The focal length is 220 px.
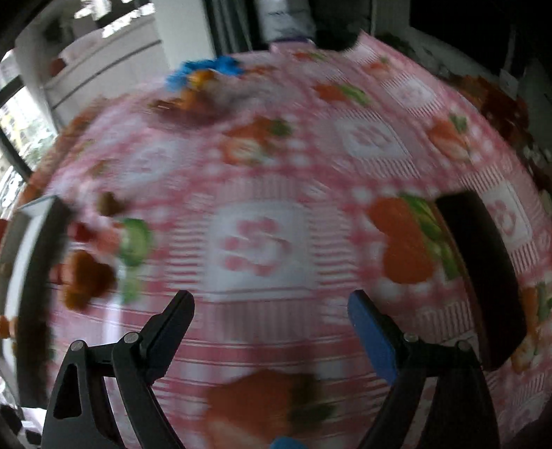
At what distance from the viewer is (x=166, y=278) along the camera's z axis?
140 millimetres

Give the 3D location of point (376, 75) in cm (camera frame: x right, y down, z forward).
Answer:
(20.2, -30.0, 31.9)

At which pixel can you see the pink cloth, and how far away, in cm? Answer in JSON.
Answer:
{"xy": [261, 192], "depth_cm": 17.5}

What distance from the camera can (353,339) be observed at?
0.111 m

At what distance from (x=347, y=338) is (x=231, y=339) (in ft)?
0.233

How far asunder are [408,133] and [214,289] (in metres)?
0.274

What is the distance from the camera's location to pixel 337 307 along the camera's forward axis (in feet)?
0.402

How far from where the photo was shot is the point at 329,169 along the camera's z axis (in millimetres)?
185

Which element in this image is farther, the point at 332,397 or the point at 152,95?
the point at 152,95

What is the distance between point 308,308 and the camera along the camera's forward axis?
12.4 cm

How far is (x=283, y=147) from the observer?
205mm

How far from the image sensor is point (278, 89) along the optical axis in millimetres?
288

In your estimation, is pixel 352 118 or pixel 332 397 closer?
pixel 332 397

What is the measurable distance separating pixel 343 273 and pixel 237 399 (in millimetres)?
105

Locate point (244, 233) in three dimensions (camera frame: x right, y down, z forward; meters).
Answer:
(-0.023, 0.007, 0.155)

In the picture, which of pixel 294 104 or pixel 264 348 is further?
pixel 294 104

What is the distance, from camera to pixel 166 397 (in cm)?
9.3

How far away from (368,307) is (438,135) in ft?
0.875
